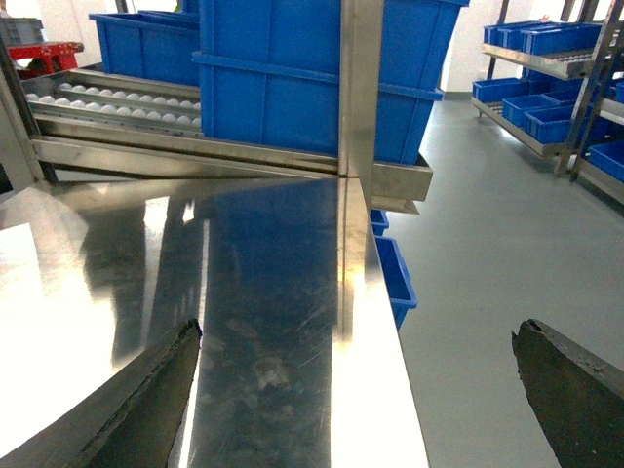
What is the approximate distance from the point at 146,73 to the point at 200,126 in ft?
1.288

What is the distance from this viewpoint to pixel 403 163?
823 millimetres

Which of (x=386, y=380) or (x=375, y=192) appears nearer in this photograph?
(x=386, y=380)

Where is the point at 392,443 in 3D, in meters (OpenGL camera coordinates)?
(0.054, -0.148, -0.290)

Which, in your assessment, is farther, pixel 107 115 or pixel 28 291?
pixel 107 115

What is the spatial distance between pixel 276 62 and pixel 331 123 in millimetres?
152

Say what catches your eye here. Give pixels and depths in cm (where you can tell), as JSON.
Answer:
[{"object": "grey floor", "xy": [478, 253]}, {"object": "tabletop", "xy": [244, 283]}, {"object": "steel post", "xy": [361, 88], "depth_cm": 66.3}]

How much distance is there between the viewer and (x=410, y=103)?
2.492 feet

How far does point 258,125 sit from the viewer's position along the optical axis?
2.623 feet

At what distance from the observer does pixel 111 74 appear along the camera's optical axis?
114.2 cm

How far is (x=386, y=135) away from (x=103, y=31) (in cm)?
89.1

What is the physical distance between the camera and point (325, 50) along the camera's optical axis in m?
0.717

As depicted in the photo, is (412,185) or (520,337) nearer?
(520,337)

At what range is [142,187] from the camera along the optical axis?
712 millimetres

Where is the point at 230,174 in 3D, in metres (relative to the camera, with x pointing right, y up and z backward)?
(-0.171, 0.134, -0.759)

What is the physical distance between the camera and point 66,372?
0.346m

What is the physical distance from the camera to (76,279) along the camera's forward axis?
1.532ft

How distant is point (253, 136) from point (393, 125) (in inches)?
11.19
